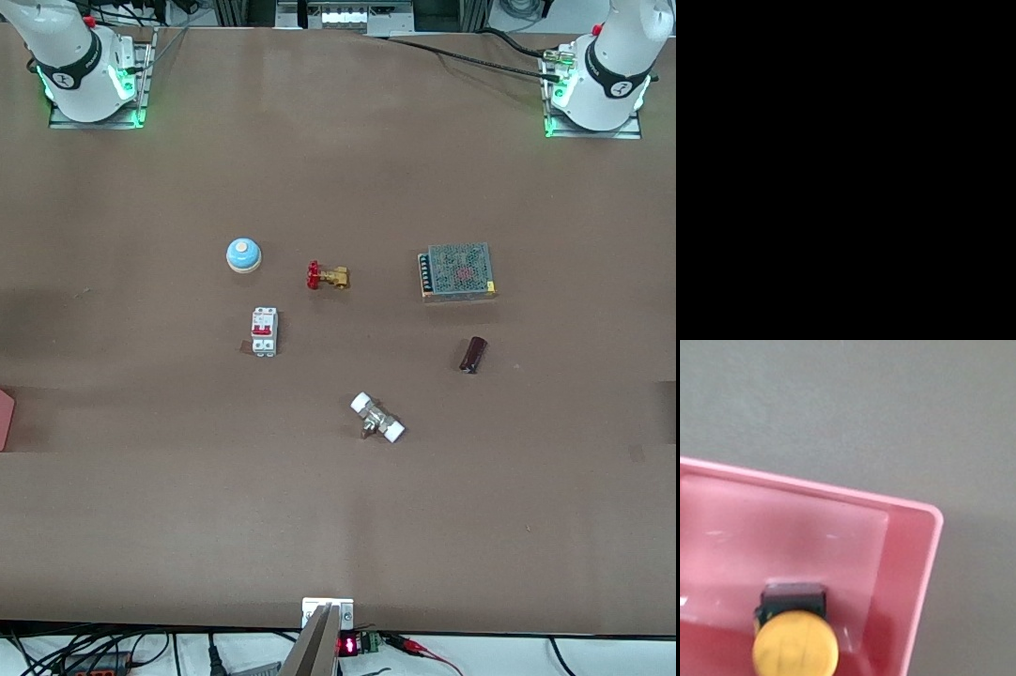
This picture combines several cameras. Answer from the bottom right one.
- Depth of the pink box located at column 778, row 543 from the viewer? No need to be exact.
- 30 cm.
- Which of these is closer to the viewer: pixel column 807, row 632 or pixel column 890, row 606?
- Pixel column 807, row 632.
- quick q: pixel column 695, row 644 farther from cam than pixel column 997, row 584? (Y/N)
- N.
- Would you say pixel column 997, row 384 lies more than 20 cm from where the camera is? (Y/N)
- Y.
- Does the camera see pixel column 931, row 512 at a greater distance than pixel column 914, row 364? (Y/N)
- N.
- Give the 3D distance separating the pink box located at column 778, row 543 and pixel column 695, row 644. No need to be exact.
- 8 cm.
